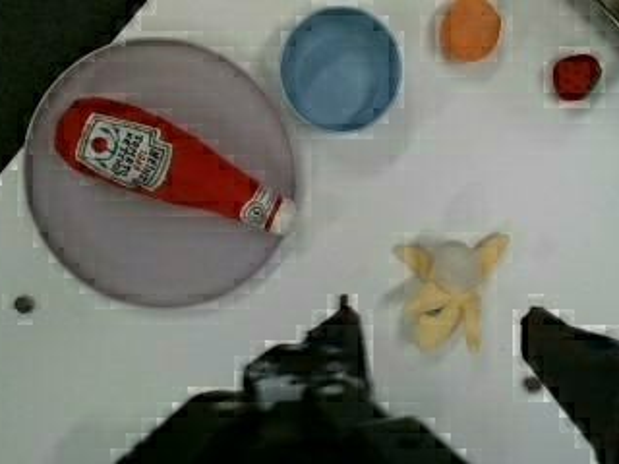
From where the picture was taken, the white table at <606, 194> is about 56.6 cm away.
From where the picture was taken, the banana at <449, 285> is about 55.9 cm away.
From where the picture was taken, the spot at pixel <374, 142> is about 57.4 cm away.
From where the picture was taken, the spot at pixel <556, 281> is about 56.4 cm away.
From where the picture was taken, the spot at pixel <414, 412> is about 56.5 cm away.
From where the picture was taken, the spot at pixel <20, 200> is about 58.4 cm away.
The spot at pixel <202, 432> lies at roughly 9.5 cm from the camera.
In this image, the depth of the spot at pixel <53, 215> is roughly 57.0 cm.
